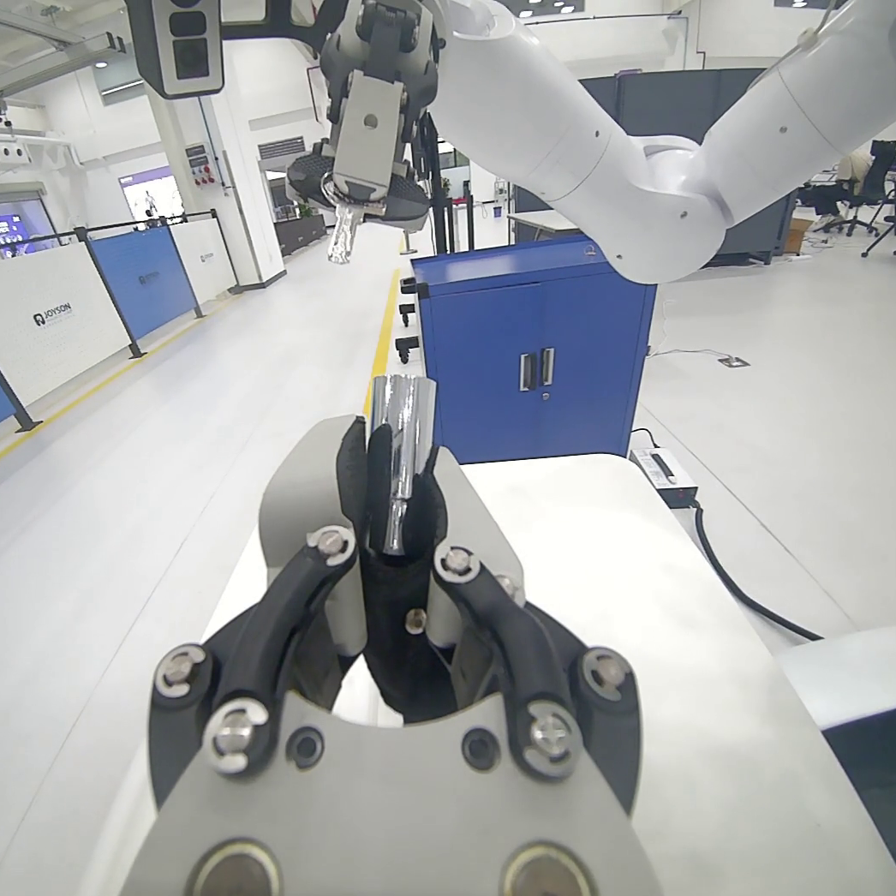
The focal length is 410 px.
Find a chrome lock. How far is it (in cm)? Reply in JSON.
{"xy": [407, 409], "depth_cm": 11.6}
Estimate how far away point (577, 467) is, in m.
0.651
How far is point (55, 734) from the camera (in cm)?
100.6
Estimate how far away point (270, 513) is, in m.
0.091
